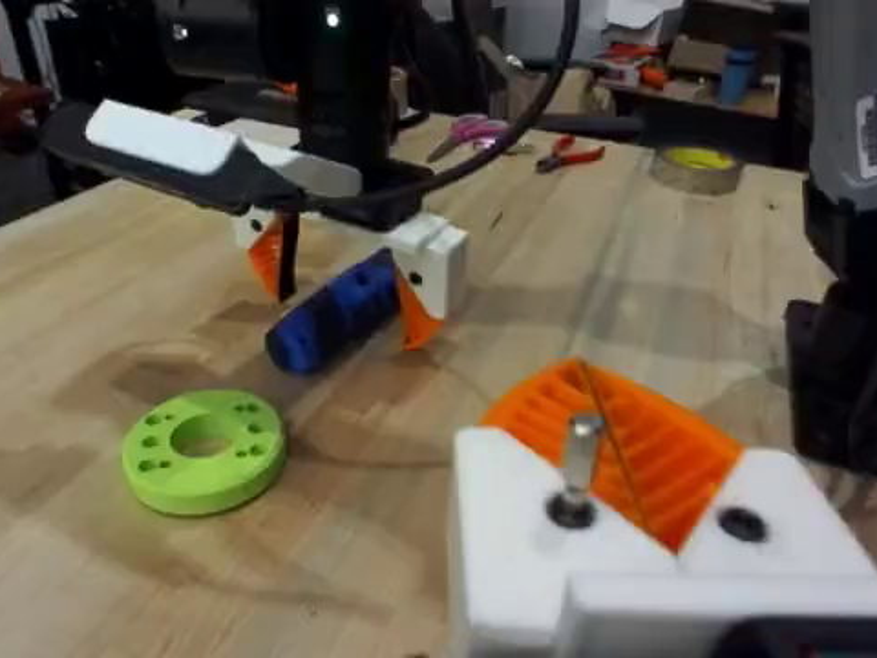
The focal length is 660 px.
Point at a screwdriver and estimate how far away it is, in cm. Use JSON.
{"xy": [324, 320], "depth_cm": 46.3}
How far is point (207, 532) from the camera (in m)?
0.347
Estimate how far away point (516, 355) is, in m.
0.493
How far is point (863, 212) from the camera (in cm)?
36.9
